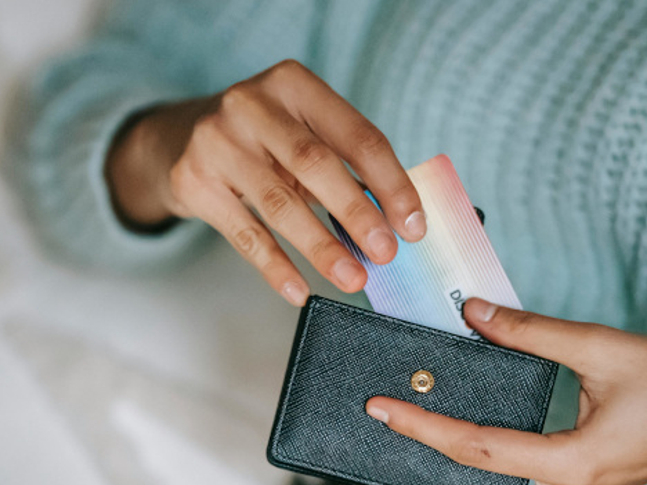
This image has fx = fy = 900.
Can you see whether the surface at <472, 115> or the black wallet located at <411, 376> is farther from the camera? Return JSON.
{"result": "surface at <472, 115>"}
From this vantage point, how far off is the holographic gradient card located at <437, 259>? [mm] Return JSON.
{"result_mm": 370}
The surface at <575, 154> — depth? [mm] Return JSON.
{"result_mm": 486}
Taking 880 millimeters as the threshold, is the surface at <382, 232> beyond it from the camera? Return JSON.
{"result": false}
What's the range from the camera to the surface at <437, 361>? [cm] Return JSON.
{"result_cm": 36.9}
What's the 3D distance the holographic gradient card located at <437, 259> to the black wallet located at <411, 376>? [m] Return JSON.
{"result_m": 0.049}
